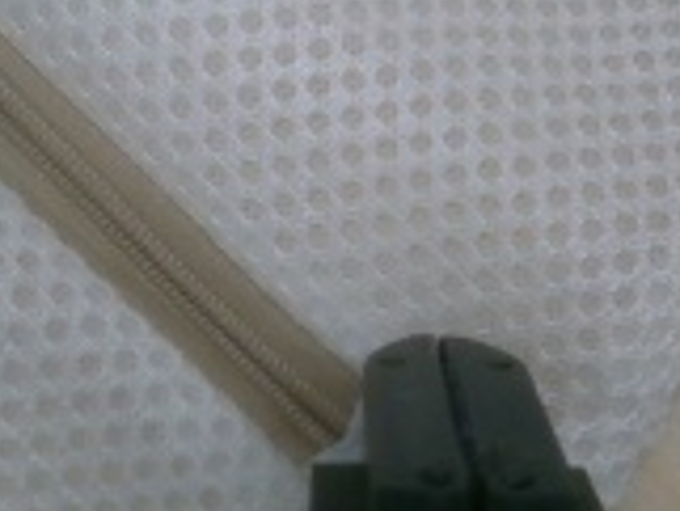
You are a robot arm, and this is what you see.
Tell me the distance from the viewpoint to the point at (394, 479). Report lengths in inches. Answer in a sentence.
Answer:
I'd say 3.0 in.
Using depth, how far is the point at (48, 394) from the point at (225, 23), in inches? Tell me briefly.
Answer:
2.2 in
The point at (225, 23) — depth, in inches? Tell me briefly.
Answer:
Roughly 5.0 in from the viewpoint.
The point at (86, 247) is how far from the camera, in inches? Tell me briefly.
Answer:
Approximately 4.9 in.
